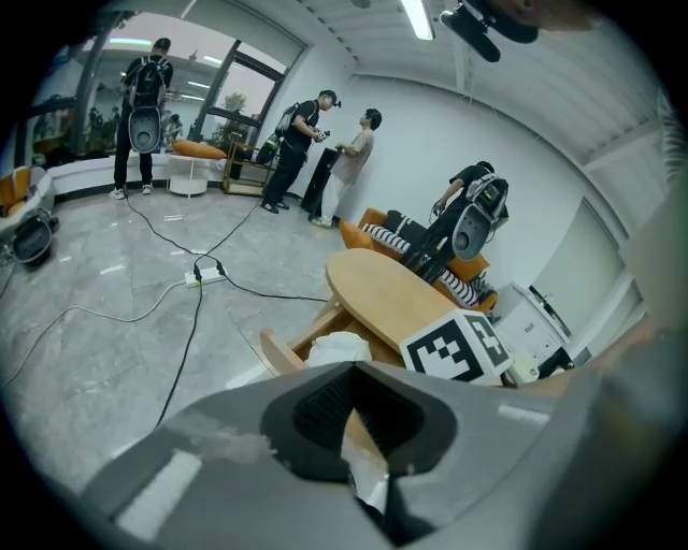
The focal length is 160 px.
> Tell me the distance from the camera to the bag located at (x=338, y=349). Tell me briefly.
25.4 cm from the camera.
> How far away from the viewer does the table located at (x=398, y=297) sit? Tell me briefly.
45.1 cm from the camera.
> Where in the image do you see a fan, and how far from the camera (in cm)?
I can't find the fan in this picture.
